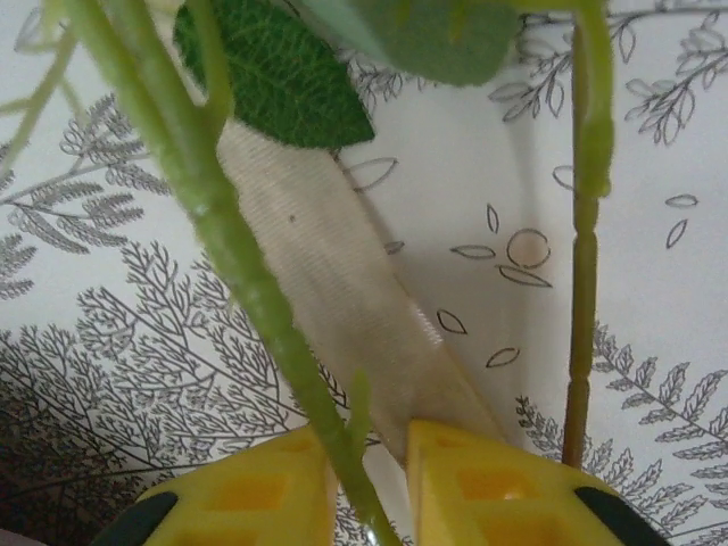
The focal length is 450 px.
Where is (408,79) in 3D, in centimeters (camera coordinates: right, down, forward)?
(0.7, -3.2, 7.4)

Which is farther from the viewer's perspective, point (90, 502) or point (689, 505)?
point (90, 502)

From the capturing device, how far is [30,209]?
0.294ft

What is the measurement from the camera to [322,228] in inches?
3.26

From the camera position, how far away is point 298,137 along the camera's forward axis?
0.075 metres

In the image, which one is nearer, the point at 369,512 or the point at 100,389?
the point at 369,512

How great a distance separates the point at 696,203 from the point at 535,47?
3.8cm

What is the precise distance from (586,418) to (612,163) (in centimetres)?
4.9

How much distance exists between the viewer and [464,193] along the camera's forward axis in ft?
0.256

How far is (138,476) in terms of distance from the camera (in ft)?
0.346

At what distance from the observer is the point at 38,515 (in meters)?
0.113

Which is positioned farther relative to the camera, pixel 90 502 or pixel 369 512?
pixel 90 502

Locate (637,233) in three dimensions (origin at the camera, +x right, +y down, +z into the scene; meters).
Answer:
(0.047, -0.007, 0.076)

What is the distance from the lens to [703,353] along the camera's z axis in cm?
8.1

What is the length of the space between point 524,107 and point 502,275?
0.029 meters

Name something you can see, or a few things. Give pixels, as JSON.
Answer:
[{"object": "flowers", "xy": [229, 228]}]

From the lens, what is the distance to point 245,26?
68 mm

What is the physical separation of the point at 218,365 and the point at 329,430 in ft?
0.117
